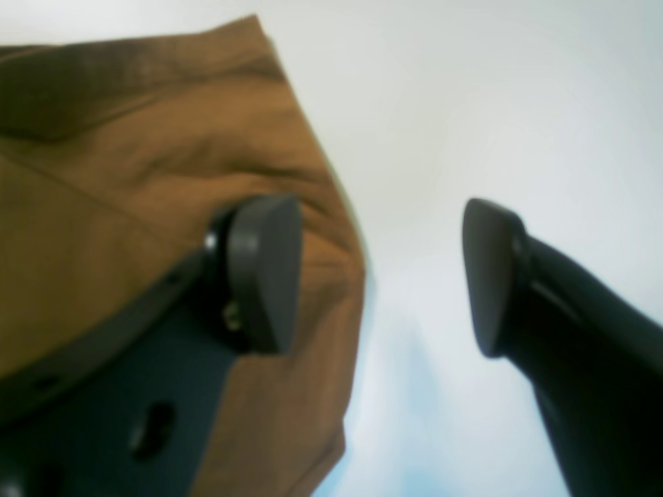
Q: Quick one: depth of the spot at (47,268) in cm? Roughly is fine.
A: Roughly 19 cm.
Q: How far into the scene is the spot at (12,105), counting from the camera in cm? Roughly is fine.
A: Roughly 17 cm.
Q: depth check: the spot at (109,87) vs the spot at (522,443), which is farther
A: The spot at (522,443).
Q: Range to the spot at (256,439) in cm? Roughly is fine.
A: Roughly 19 cm.
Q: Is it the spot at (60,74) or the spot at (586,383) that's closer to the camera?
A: The spot at (586,383).
